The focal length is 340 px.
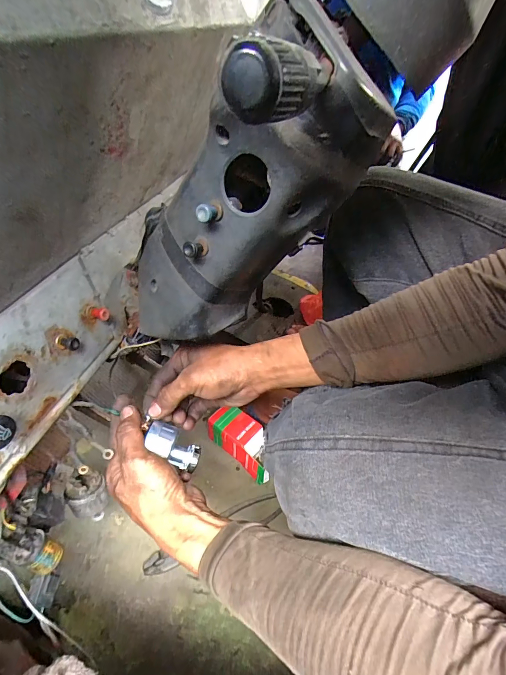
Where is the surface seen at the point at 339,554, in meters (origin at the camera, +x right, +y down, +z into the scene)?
(0.061, 0.154, 0.236)

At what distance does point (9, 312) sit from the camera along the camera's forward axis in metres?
0.277

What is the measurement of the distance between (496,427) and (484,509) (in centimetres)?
7.0

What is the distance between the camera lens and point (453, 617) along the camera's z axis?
19.0 centimetres

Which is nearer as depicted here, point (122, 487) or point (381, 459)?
point (381, 459)

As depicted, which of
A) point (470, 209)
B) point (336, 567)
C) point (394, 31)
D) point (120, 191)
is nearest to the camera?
point (394, 31)

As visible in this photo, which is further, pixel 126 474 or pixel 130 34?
pixel 126 474

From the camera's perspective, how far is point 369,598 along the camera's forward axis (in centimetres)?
20.3

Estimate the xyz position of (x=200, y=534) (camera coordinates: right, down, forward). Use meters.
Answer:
(-0.044, 0.164, 0.280)

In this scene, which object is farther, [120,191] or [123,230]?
[123,230]

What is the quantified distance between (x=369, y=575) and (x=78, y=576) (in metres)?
0.532

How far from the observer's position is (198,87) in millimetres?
394

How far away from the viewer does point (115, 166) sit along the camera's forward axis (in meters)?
0.314

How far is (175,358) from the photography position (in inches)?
15.20

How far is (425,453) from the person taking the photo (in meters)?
0.234

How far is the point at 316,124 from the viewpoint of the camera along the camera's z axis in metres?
0.196

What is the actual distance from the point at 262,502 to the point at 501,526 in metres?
0.475

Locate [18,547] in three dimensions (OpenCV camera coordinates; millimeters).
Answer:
(-238, 215, 348)

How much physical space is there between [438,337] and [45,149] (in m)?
0.332

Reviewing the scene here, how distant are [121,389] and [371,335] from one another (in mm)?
608

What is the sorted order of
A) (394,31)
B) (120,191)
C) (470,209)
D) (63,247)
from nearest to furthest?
(394,31) → (63,247) → (120,191) → (470,209)

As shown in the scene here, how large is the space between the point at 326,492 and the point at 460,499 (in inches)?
3.49

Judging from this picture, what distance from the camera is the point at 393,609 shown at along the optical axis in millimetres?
196
